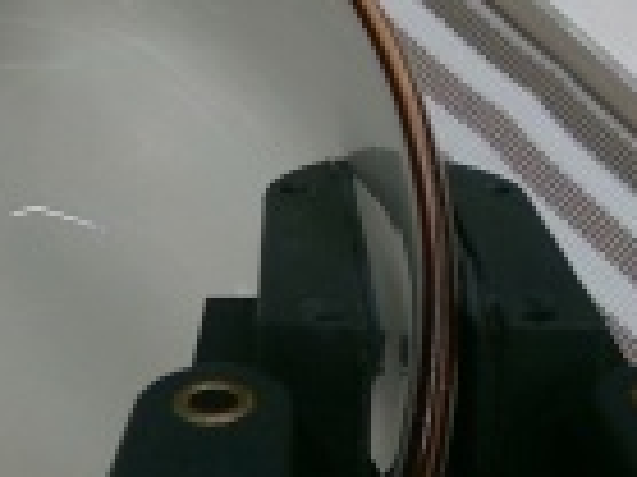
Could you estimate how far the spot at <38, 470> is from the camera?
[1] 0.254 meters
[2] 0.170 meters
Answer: 2
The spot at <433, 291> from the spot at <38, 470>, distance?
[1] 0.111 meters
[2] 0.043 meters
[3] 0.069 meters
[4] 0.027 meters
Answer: 1
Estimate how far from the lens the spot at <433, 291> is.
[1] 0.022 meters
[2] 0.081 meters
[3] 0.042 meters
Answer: 2
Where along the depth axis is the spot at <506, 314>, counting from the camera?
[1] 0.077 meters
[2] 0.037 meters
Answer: 1
